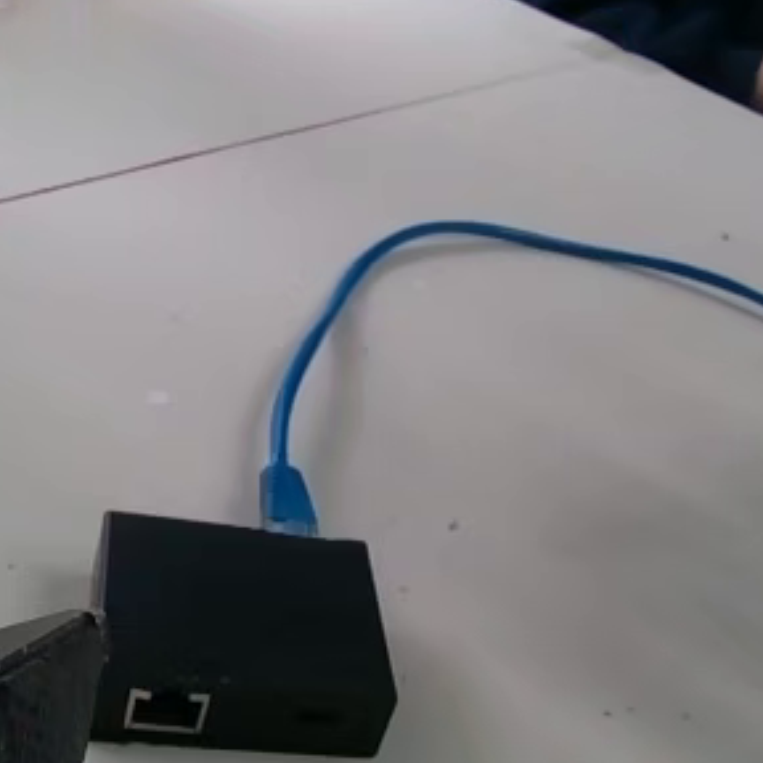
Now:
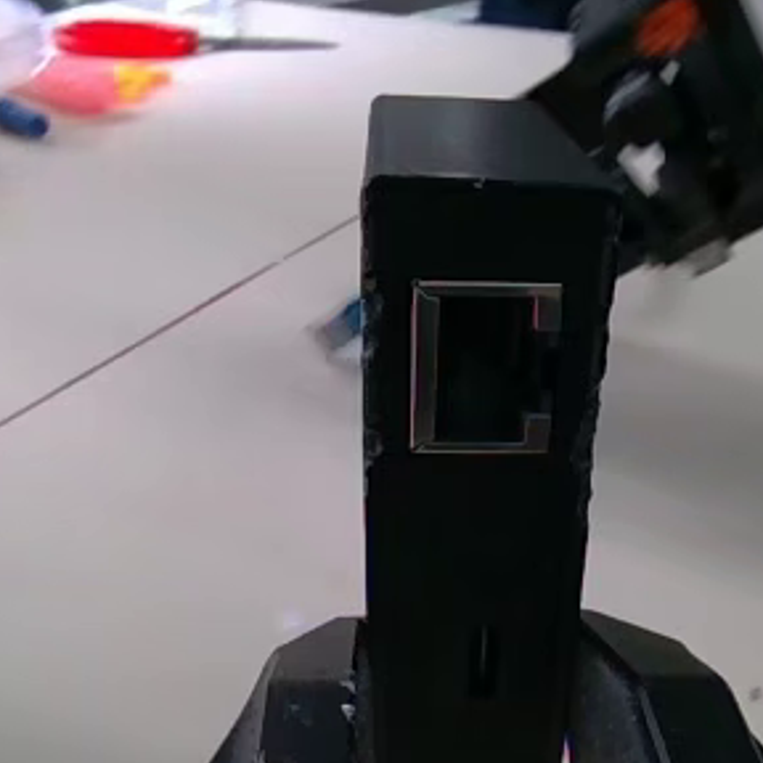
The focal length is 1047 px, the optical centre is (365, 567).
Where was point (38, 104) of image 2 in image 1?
out of view
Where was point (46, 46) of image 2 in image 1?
out of view
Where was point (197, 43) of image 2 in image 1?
out of view
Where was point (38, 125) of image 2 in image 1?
out of view
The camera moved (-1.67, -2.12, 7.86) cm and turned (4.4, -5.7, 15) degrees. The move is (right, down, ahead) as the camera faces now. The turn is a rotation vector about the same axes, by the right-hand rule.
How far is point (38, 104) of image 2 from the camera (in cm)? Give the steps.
In image 1: out of view, so can't triangulate
Depth ~ 45.0 cm
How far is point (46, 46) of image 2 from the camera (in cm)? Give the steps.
In image 1: out of view, so can't triangulate
Depth ~ 49.6 cm
